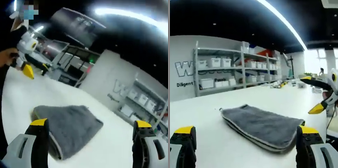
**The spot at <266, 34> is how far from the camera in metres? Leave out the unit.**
3.30

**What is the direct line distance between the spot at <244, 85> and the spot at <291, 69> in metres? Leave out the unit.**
1.54

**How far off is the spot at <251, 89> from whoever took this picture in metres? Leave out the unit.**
1.29

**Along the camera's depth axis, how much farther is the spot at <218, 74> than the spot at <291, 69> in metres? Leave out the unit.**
0.64

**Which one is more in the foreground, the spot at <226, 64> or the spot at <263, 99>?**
spot at <263, 99>

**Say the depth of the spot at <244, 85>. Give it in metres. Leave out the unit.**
2.83

